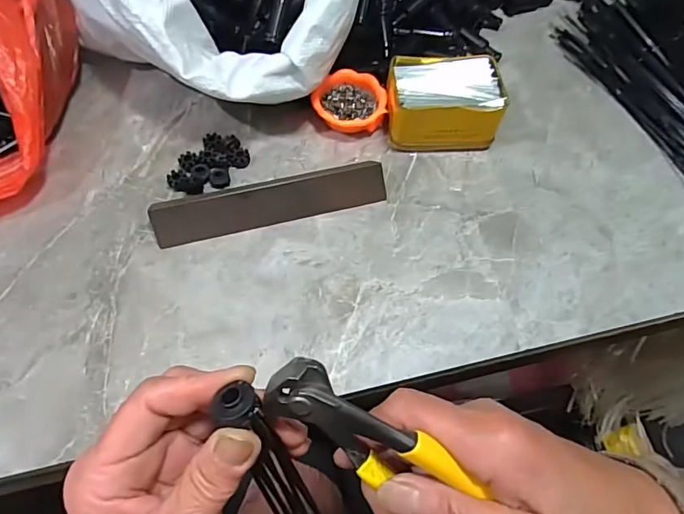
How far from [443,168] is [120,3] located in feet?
1.093

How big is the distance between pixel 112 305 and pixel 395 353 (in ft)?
0.794

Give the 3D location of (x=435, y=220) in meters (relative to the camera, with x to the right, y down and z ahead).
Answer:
(0.091, -0.035, 0.464)

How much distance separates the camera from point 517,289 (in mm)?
434

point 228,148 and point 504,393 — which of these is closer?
point 228,148

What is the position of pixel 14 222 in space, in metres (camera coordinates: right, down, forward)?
(-0.302, -0.032, 0.437)

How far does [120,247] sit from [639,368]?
907 millimetres

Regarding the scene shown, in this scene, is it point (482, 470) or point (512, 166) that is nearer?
point (482, 470)

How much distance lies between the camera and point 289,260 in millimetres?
434

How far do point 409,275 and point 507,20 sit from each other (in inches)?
16.32

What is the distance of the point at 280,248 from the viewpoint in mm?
441

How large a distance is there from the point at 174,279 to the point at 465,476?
0.983ft

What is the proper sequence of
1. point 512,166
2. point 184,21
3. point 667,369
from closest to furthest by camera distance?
1. point 184,21
2. point 512,166
3. point 667,369

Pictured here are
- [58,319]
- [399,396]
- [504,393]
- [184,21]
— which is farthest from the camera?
[504,393]

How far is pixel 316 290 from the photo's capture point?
42.1 centimetres

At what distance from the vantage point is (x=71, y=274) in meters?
0.411

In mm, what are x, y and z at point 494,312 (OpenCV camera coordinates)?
(133, 48, 422)

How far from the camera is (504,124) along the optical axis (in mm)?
531

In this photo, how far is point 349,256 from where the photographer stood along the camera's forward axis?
43.9 cm

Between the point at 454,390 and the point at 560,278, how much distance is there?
2.833 feet

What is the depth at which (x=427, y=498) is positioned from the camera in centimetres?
21.0

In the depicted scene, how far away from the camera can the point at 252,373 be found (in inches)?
8.45
